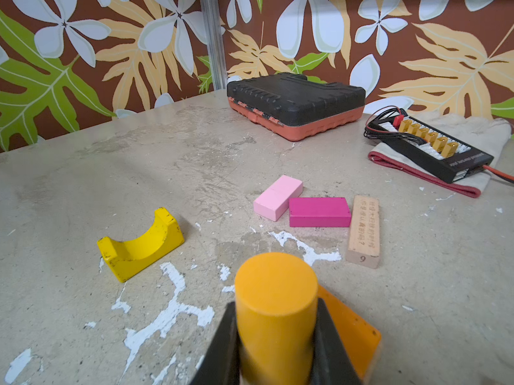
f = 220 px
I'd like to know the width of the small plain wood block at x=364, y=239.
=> It's about 1.0 inches across.
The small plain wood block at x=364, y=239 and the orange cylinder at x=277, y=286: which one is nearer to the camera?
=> The orange cylinder, by the look of it.
